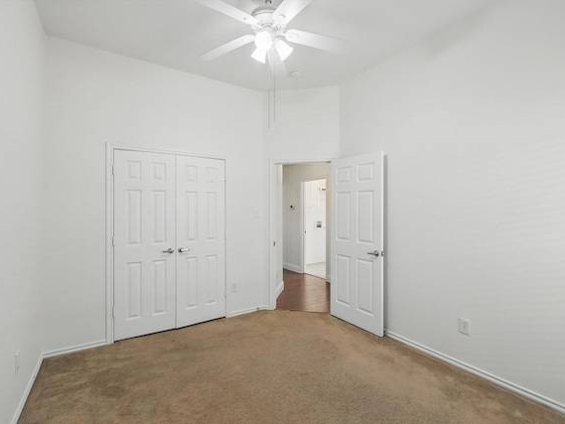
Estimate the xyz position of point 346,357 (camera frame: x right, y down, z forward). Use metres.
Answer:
(0.58, 1.33, 2.68)

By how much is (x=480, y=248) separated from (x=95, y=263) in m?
3.54

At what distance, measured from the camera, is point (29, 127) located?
2265mm

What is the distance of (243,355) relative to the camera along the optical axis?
108 inches

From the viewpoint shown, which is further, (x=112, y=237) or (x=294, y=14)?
(x=112, y=237)

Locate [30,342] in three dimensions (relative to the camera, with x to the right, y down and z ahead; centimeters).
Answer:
(-195, 101, 234)

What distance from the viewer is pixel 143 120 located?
127 inches

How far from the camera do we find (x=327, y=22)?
8.30 ft

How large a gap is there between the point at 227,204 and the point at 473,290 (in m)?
2.76

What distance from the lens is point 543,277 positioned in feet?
6.69

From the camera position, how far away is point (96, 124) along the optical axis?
298cm

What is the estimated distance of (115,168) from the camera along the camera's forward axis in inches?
121

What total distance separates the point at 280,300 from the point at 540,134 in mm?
3582

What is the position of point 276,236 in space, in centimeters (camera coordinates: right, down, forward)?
(-8, 37, 441)

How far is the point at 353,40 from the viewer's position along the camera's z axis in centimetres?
280

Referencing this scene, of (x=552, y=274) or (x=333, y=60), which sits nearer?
(x=552, y=274)

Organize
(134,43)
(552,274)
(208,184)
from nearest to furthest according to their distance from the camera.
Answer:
(552,274) < (134,43) < (208,184)

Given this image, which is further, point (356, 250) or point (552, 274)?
point (356, 250)

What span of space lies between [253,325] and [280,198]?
1882 millimetres

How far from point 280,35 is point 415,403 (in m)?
2.94

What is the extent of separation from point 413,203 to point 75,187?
332 cm

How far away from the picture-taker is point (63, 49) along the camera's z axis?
112 inches

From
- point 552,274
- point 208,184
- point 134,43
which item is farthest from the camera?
point 208,184
